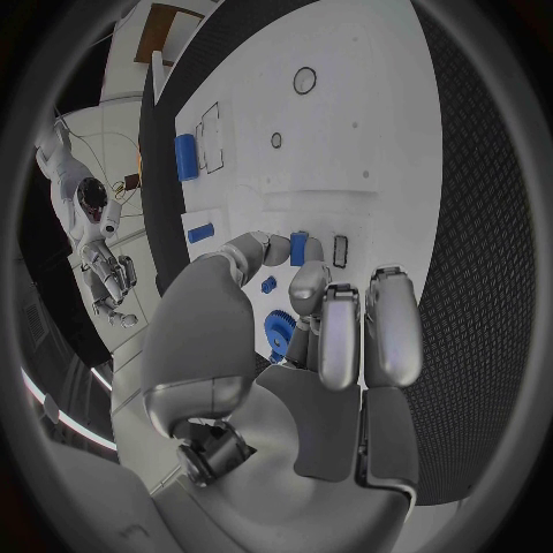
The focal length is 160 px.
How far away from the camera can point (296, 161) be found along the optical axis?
0.398ft

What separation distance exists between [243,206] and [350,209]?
124mm

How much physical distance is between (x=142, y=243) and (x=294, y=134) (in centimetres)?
182.0

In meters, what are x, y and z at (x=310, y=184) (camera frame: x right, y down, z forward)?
(0.027, -0.062, 0.122)

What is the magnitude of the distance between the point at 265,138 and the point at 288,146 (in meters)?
0.029

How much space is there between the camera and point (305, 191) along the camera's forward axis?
13.1 centimetres

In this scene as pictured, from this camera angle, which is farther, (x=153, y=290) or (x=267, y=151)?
(x=153, y=290)

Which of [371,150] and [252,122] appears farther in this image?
[252,122]

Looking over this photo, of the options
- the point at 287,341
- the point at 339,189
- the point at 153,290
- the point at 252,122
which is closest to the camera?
the point at 339,189

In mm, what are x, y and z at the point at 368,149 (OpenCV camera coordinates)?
(65, -74, 88)

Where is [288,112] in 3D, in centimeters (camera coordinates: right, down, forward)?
(0.9, -11.6, 10.9)

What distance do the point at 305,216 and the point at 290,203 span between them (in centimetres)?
2.0

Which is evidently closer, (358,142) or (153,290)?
(358,142)

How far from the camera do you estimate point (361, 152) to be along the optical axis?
91 mm

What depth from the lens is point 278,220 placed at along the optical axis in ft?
0.501

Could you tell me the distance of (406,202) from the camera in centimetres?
8.8

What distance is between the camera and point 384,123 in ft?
0.252

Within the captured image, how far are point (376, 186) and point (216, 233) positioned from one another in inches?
7.98

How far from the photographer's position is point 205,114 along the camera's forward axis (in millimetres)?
146

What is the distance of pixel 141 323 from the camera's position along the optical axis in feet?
4.933

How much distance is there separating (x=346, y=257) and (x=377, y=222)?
3.5 cm

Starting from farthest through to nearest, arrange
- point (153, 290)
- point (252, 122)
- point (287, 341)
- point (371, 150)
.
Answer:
point (153, 290) → point (287, 341) → point (252, 122) → point (371, 150)

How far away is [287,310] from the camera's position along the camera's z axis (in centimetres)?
19.7
